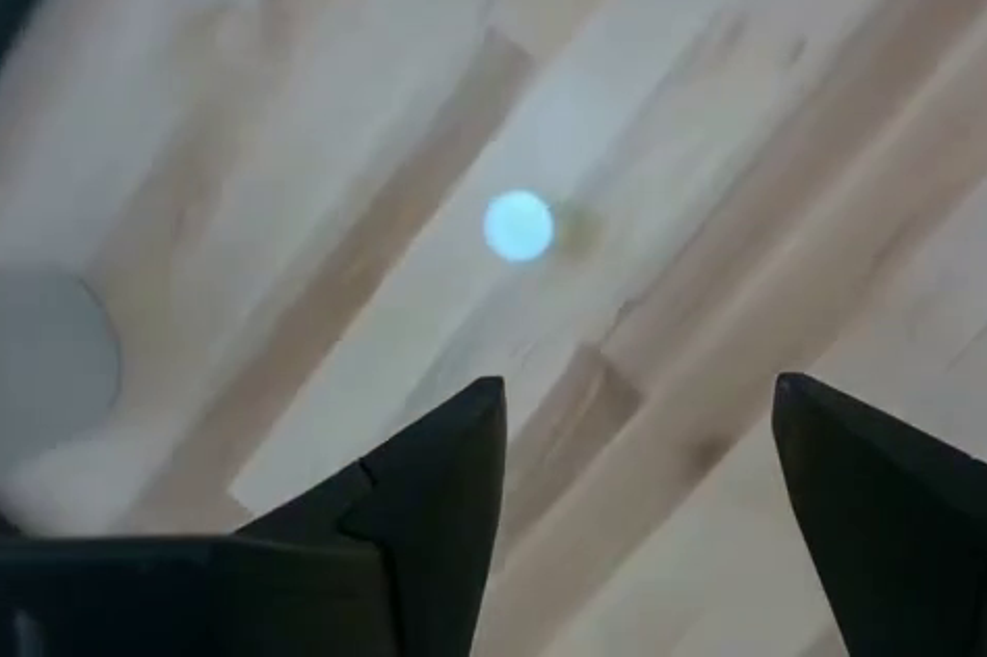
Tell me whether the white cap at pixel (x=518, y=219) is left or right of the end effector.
Left.
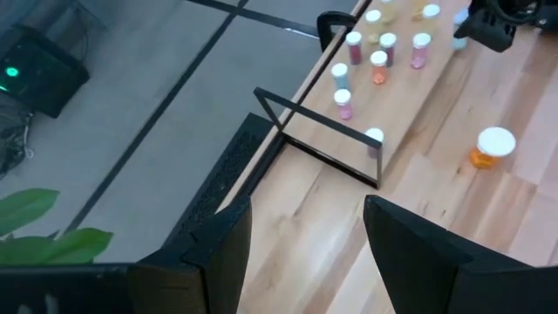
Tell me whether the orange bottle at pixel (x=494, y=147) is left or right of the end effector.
Right.
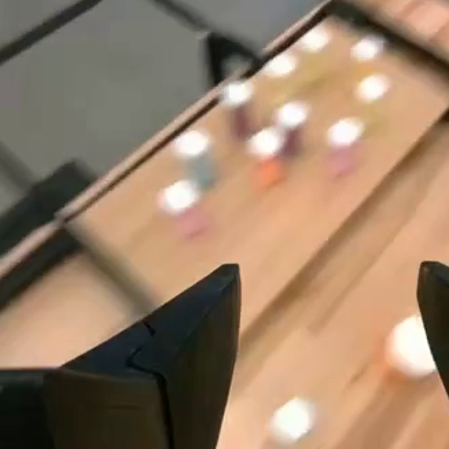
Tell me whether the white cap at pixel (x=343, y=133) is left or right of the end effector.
Right.
